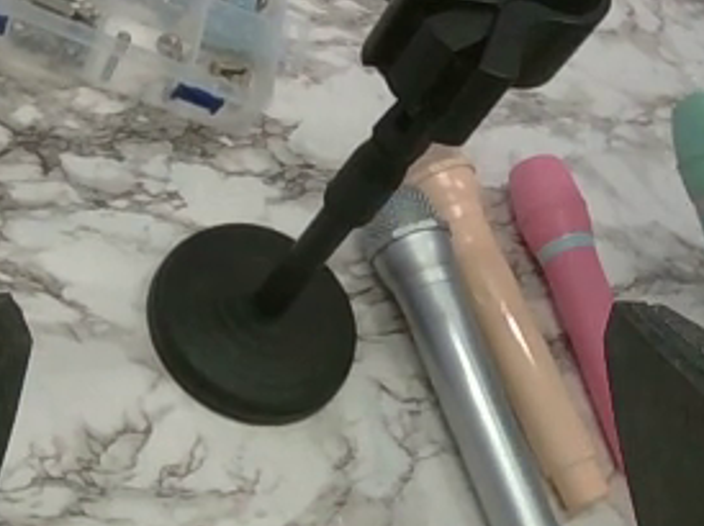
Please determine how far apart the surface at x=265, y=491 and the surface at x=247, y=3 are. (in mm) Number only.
324
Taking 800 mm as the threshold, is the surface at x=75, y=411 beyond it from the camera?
no
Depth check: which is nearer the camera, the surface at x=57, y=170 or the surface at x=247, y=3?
surface at x=57, y=170
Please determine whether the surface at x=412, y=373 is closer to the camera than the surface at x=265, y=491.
no
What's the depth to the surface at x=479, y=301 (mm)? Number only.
567
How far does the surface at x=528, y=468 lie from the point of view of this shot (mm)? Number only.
515
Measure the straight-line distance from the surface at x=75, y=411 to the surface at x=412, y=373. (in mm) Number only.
185
